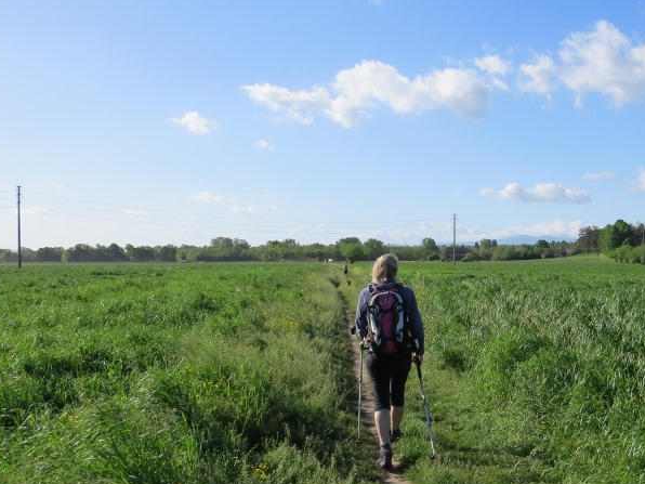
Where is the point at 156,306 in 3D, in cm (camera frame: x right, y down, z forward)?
(-440, 181, 1667)

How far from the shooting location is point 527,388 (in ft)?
26.8

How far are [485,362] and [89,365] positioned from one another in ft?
20.9

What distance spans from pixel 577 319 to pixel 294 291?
48.8 ft

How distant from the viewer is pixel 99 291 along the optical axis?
945 inches

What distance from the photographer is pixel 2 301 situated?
19668mm

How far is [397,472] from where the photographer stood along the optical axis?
6.63 metres

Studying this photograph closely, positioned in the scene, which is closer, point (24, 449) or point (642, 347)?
point (24, 449)

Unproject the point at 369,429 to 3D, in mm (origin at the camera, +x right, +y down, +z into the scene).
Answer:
(667, 2642, 8230)

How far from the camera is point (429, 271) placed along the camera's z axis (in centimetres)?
5062

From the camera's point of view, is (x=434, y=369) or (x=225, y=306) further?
(x=225, y=306)

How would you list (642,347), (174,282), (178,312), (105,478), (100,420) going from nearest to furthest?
(105,478) < (100,420) < (642,347) < (178,312) < (174,282)

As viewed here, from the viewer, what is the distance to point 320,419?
771cm

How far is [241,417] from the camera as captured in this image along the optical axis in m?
7.15

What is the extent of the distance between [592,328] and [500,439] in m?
4.30

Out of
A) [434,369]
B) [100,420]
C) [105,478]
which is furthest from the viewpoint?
[434,369]

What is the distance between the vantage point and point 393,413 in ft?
23.3

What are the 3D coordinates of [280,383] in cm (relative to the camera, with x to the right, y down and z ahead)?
(-56, 199, 832)

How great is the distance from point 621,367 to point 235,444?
5070 mm

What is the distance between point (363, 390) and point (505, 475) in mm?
4436

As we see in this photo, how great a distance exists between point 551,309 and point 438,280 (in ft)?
53.8

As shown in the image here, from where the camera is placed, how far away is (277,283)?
2986cm

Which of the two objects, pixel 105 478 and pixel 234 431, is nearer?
pixel 105 478
